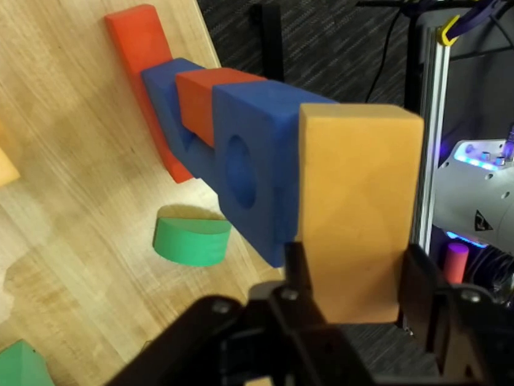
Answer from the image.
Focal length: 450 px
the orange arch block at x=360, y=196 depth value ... 16.5 centimetres
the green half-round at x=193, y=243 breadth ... 4.9 centimetres
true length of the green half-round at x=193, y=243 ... 7.7 centimetres
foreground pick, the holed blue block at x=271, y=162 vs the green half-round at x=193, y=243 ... the holed blue block
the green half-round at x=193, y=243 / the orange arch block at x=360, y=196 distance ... 31.7 centimetres
